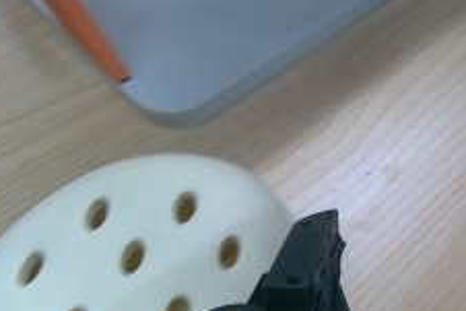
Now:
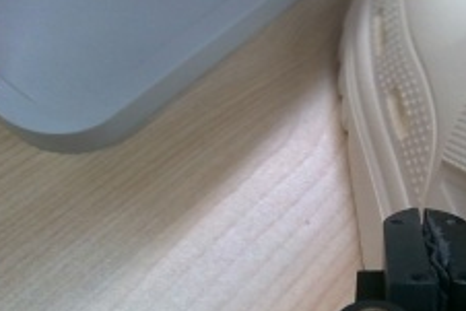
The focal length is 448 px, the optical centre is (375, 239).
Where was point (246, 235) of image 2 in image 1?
[287, 194]
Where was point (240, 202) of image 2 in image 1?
[285, 170]
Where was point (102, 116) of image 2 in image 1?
[196, 102]
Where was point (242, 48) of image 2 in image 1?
[298, 62]
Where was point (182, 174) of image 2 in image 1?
[246, 147]
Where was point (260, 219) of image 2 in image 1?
[299, 183]
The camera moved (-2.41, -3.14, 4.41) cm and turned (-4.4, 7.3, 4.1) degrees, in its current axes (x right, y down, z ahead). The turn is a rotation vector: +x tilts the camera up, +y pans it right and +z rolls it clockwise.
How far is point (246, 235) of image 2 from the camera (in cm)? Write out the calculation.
In image 1: (287, 194)
Lens distortion: small
Corrected for the turn = (287, 194) rotated by (4.4, -7.3, -4.1) degrees = (220, 166)
Parallax in y = 166 - 235 = -69 px
Pixels from centre = 166 - 239 = -73 px
Depth = (focal length * move down - pixels from centre * move ahead) / parallax = (448 * (-3.14) - (-73) * 4.41) / (-69) = (-1406.72 - (-321.93)) / (-69) = -1084.79 / (-69) = 15.7 cm
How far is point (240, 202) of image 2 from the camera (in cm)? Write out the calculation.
In image 1: (285, 170)
Lens distortion: small
Corrected for the turn = (285, 170) rotated by (4.4, -7.3, -4.1) degrees = (216, 140)
Parallax in y = 140 - 202 = -62 px
Pixels from centre = 140 - 239 = -99 px
Depth = (focal length * move down - pixels from centre * move ahead) / parallax = (448 * (-3.14) - (-99) * 4.41) / (-62) = (-1406.72 - (-436.59)) / (-62) = -970.13 / (-62) = 15.6 cm
